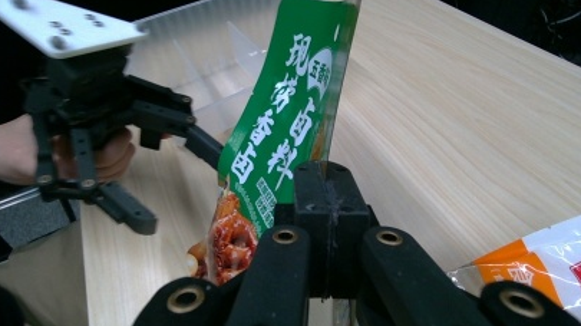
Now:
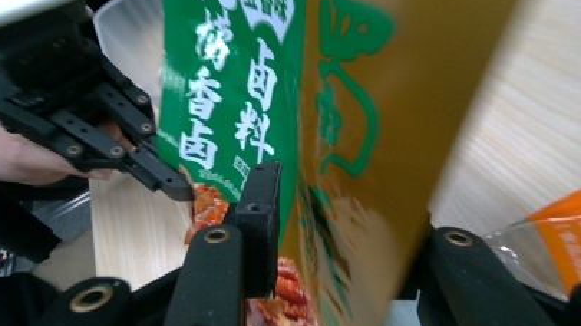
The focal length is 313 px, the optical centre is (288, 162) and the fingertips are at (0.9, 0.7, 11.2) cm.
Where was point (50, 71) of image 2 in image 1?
[96, 90]
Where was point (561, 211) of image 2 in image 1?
[495, 259]
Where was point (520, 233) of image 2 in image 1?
[467, 273]
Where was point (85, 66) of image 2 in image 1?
[119, 92]
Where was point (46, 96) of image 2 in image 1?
[87, 111]
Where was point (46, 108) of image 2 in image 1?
[84, 120]
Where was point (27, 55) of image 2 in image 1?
[88, 77]
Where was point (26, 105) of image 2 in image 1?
[69, 116]
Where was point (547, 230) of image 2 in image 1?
[485, 272]
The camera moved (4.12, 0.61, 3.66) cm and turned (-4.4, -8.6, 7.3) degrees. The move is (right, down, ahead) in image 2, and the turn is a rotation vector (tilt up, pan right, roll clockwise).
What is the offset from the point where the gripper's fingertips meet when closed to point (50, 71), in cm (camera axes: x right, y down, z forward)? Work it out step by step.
In image 1: (96, 90)
Lens distortion: small
With the camera's turn undone = (96, 90) rotated by (4.4, 8.6, -7.3) degrees = (145, 92)
Shift in x = 145 - 50 = 95 px
Pixels from centre = 145 - 288 = -143 px
Depth = (focal length * move right - pixels from centre * move ahead) / shift = (313 * 4.12 - (-143) * 3.66) / 95 = (1289.56 - (-523.38)) / 95 = 1812.94 / 95 = 19.1 cm
Right of the camera = (x - centre x) * depth / focal length = (50 - 288) * 19.1 / 313 = -14.5 cm
Down from the camera = (y - centre y) * depth / focal length = (71 - 162) * 19.1 / 313 = -5.6 cm
Offset = (right, down, depth) - fingertips = (-14.5, -5.6, 19.1) - (0.9, 0.7, 11.2) = (-15.4, -6.3, 7.9) cm
Between the fingers? no
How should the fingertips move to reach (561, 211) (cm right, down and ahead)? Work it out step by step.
In image 1: (495, 259)
Lens distortion: small, but the point shifts too little to triangulate reliably
Depth by eye ~ 14.0 cm
Right of the camera ~ 12.4 cm
Down from the camera ~ 2.2 cm
Offset = (right, down, depth) - fingertips = (12.4, 2.2, 14.0) - (0.9, 0.7, 11.2) = (11.5, 1.5, 2.8) cm
Between the fingers? no
